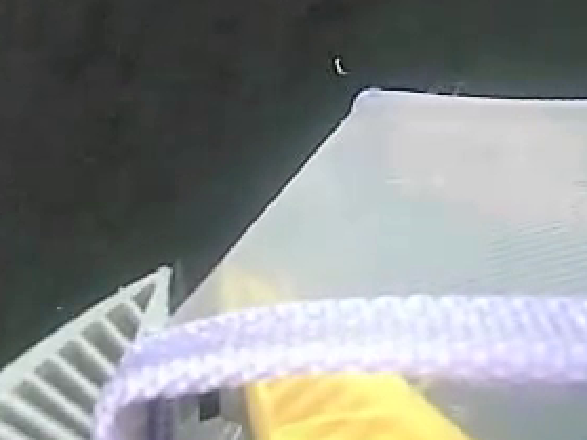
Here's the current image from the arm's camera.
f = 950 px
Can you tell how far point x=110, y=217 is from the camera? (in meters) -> Roughly 0.278 m
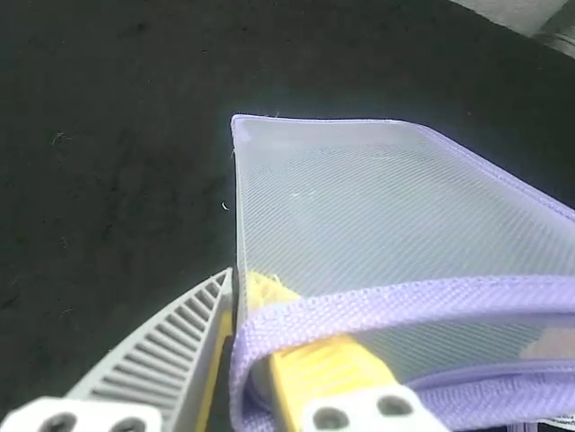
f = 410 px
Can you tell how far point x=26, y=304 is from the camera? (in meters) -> Roughly 0.269 m
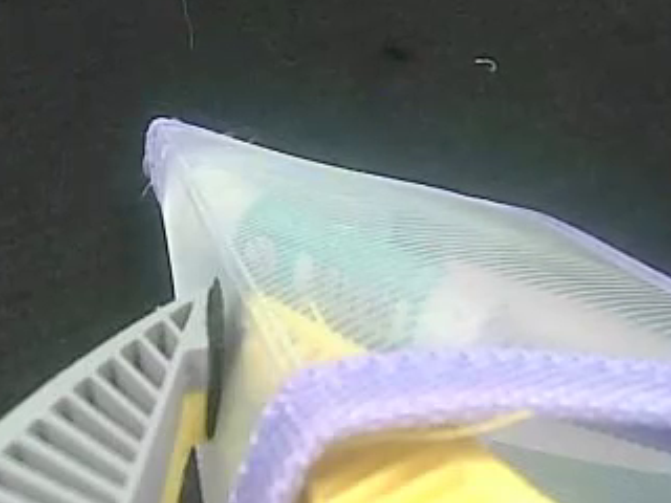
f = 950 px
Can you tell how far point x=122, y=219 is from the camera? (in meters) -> Roughly 0.305 m
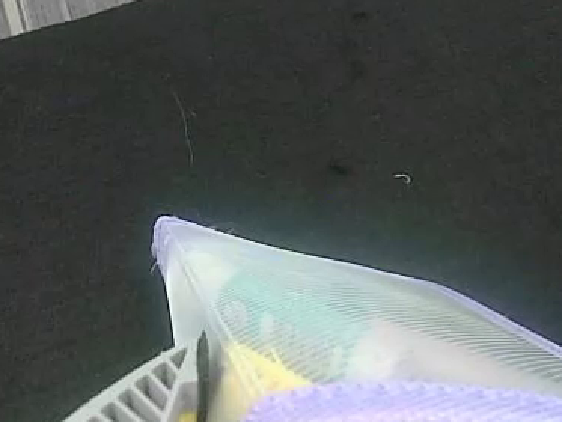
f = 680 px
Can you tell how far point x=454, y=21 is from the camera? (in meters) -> Roughly 0.368 m
